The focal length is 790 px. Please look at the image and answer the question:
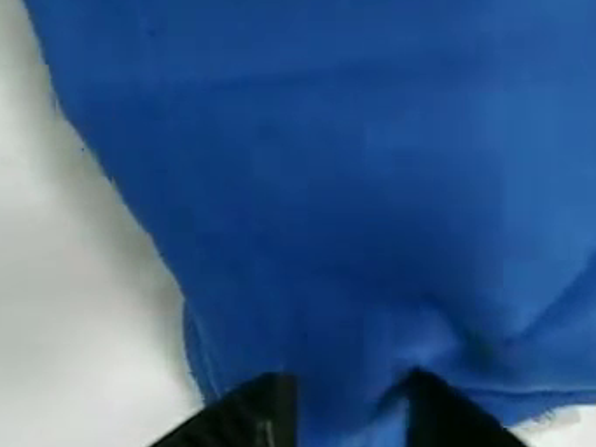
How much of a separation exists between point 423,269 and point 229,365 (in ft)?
0.131

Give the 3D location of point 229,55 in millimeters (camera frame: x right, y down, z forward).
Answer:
(-11, -27, 129)

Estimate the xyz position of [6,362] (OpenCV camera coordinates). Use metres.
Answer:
(-0.055, 0.026, 0.151)

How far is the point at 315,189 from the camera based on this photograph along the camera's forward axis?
0.137 metres

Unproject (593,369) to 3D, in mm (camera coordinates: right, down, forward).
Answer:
(57, 28, 147)

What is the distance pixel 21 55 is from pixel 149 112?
0.068 feet

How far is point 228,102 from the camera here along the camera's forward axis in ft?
0.434

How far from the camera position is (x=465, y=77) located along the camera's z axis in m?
0.131

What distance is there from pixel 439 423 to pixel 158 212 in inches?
2.34

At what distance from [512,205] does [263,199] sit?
4.4 centimetres

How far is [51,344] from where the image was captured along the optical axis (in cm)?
14.9

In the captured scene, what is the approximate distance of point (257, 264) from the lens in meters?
0.141

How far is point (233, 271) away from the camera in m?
0.141

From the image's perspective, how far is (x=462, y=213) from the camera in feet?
0.459

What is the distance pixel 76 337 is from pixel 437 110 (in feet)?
0.256

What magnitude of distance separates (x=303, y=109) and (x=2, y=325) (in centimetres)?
6.9

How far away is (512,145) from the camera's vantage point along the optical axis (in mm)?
136

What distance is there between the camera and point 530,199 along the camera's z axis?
0.457ft
